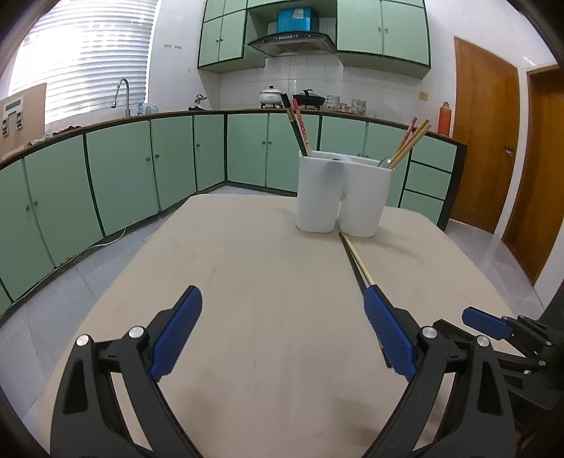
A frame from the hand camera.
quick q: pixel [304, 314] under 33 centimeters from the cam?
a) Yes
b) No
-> a
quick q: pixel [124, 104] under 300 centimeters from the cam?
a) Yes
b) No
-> a
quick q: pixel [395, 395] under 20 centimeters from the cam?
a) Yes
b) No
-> a
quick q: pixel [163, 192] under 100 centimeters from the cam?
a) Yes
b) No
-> b
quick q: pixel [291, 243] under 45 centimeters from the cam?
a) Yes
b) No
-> a
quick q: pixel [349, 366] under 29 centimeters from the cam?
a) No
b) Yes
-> b
